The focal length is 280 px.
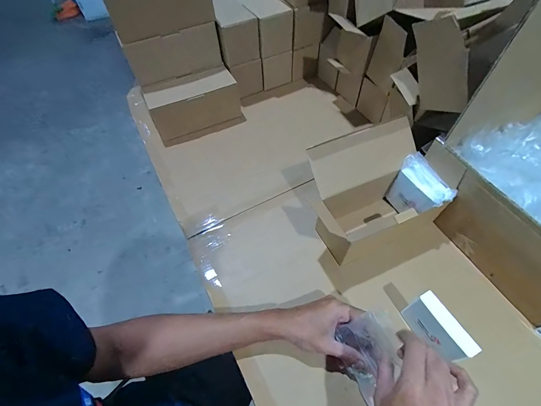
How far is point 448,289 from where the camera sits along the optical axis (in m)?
0.491

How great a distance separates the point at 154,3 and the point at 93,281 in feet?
3.951

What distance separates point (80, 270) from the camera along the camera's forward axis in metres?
1.359

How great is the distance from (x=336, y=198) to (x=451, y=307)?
0.907 feet

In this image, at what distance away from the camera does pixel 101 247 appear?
1410mm

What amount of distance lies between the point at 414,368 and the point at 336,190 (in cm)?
28.2

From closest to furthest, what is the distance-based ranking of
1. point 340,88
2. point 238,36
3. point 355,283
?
point 355,283
point 238,36
point 340,88

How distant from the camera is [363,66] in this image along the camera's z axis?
65.9 centimetres

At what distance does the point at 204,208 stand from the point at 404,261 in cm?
39.6

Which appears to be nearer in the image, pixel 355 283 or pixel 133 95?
pixel 355 283

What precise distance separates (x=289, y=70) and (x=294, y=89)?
59 millimetres

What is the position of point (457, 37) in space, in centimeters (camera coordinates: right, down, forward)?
(25.7, -22.7, 38.0)

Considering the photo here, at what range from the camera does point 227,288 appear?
1.605ft

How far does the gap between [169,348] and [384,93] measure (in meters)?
0.652

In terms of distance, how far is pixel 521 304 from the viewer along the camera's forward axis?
446 millimetres

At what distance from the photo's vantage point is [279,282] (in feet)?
1.628

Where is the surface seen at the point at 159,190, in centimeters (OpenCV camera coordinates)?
(-62.3, -7.2, 155.6)

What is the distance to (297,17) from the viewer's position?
69.5cm

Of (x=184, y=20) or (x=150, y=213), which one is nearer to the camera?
(x=184, y=20)

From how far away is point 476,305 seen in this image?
48.4cm

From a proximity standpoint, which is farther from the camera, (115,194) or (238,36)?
(115,194)

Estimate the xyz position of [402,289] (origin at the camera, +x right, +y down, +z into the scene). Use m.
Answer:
(0.230, 0.151, 0.482)

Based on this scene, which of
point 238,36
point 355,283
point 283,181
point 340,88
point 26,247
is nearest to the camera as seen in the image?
point 355,283
